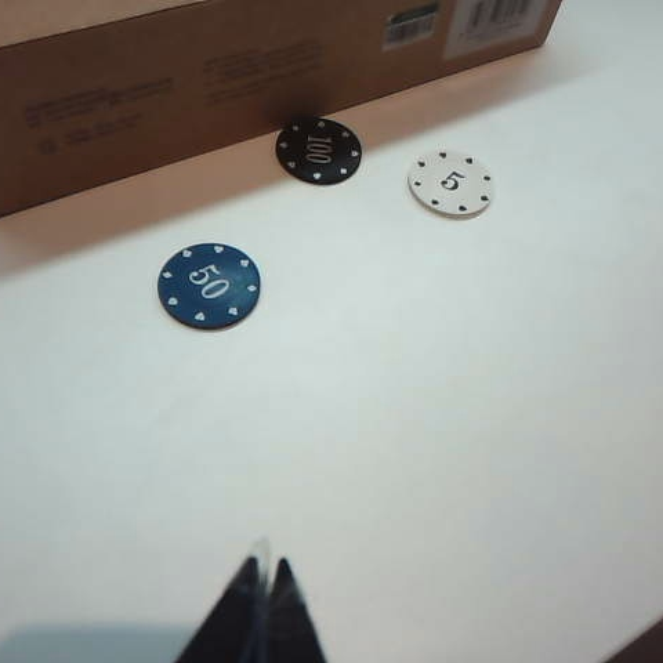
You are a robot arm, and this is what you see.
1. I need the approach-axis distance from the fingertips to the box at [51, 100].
It's 0.167 metres.
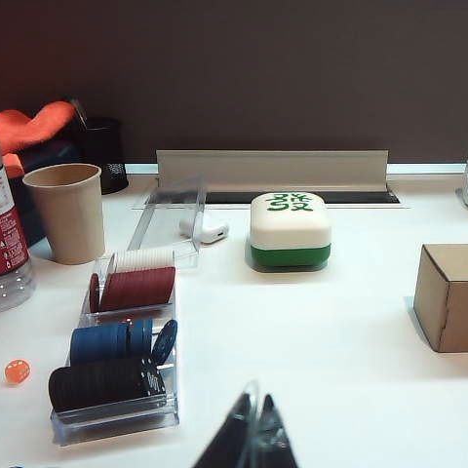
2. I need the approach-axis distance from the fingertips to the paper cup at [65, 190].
It's 0.346 metres.
